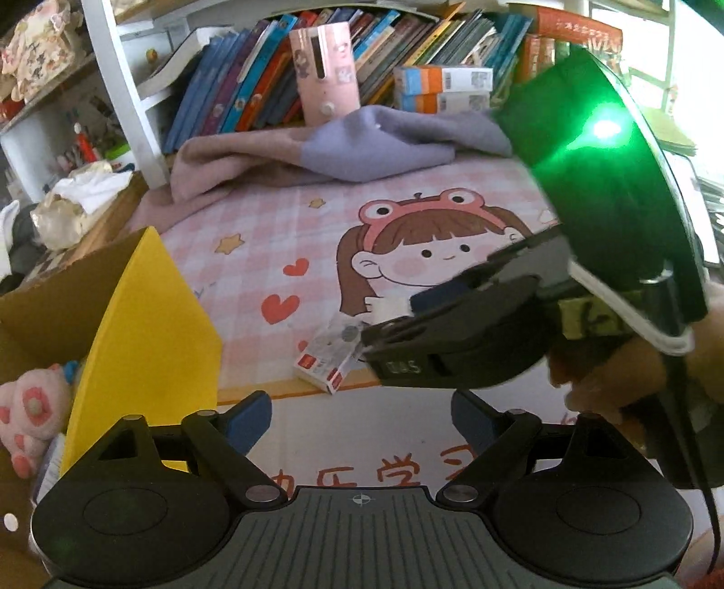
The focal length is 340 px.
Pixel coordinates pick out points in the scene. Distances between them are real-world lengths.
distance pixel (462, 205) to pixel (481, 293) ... 25.0 cm
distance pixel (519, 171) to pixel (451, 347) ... 38.7 cm
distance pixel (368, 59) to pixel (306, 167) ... 23.6 cm
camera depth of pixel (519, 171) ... 38.6 cm
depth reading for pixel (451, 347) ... 10.5 cm
